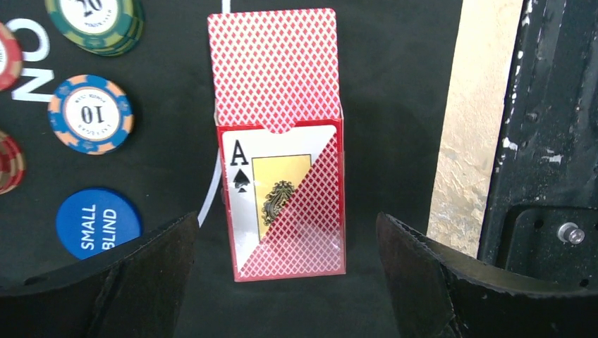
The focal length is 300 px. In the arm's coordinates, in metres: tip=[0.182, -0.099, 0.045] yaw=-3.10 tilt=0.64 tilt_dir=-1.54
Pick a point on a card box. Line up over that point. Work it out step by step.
Card box: at (283, 204)
Going straight down, the gripper lands at: (288, 209)
Offset right in the picture ≈ -0.003 m
Offset up in the picture ≈ 0.003 m
Picture right, in the arm's axes = (cos(yaw), sin(yaw)) = (cos(-3.10), sin(-3.10)) = (-0.999, -0.042)
Picture up, in the arm's axes = (-sin(yaw), cos(yaw)) = (0.042, -0.999)
Move = offset right × picture right + offset up × picture up = -0.003 × (-0.999, -0.042) + 0.003 × (0.042, -0.999) = (0.003, -0.003) m
Target = tip + move = (0.182, -0.099) + (0.003, -0.003) = (0.185, -0.102) m
Distance to move = √(0.003² + (-0.003)²) = 0.004 m
Lined up before the move (within 0.02 m)? 0.004 < 0.02, so yes
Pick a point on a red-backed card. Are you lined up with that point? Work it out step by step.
Red-backed card: at (271, 66)
Going straight down, the gripper lands at: (288, 209)
Offset right in the picture ≈ -0.009 m
Offset up in the picture ≈ 0.074 m
Picture right, in the arm's axes = (cos(yaw), sin(yaw)) = (cos(-3.10), sin(-3.10)) = (-0.999, -0.042)
Picture up, in the arm's axes = (-sin(yaw), cos(yaw)) = (0.042, -0.999)
Move = offset right × picture right + offset up × picture up = -0.009 × (-0.999, -0.042) + 0.074 × (0.042, -0.999) = (0.012, -0.074) m
Target = tip + move = (0.182, -0.099) + (0.012, -0.074) = (0.194, -0.173) m
Distance to move = √(0.012² + (-0.074)²) = 0.075 m
Lined up (within 0.02 m)? 0.075 ≥ 0.02, so no
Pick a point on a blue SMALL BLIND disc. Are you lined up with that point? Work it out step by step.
Blue SMALL BLIND disc: at (96, 222)
Going straight down, the gripper lands at: (288, 209)
Offset right in the picture ≈ -0.115 m
Offset up in the picture ≈ -0.013 m
Picture right, in the arm's axes = (cos(yaw), sin(yaw)) = (cos(-3.10), sin(-3.10)) = (-0.999, -0.042)
Picture up, in the arm's axes = (-sin(yaw), cos(yaw)) = (0.042, -0.999)
Move = offset right × picture right + offset up × picture up = -0.115 × (-0.999, -0.042) + (-0.013) × (0.042, -0.999) = (0.114, 0.018) m
Target = tip + move = (0.182, -0.099) + (0.114, 0.018) = (0.296, -0.081) m
Distance to move = √(0.114² + 0.018²) = 0.115 m
Lined up (within 0.02 m)? 0.115 ≥ 0.02, so no
